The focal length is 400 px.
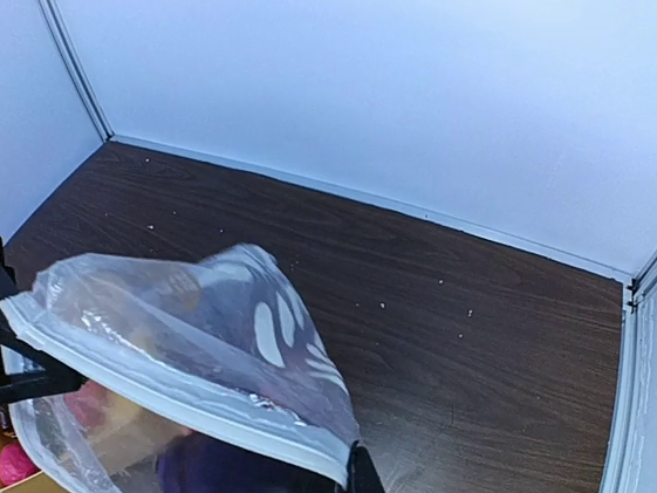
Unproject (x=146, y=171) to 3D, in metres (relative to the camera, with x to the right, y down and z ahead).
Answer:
(-0.371, -0.153, 0.745)

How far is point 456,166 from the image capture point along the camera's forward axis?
52.4cm

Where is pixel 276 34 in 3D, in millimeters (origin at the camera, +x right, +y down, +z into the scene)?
(-73, -294, 497)

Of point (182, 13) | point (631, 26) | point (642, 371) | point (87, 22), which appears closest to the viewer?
point (631, 26)

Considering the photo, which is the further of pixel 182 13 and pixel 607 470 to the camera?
pixel 182 13

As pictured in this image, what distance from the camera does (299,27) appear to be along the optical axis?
47.6 centimetres

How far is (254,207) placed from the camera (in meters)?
0.637

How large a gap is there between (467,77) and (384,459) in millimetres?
442

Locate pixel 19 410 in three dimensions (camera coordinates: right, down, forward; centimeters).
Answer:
(-14.3, 7.4, 13.4)

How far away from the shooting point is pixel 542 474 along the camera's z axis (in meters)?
0.335

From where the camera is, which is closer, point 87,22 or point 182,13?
point 182,13

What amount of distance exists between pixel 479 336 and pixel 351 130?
336 mm

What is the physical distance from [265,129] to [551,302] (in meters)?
0.514

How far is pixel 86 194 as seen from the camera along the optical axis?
72.9 cm

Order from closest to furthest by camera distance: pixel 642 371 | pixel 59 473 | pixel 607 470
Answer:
pixel 59 473 → pixel 607 470 → pixel 642 371

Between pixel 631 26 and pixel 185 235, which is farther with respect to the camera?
pixel 185 235

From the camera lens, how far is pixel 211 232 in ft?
2.006

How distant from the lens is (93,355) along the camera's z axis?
0.098 meters

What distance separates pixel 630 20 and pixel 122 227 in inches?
31.24

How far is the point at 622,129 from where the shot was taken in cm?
36.2

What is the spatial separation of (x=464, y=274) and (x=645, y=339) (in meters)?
0.289

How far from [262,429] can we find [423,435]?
36.5 centimetres

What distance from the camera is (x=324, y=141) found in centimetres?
60.3
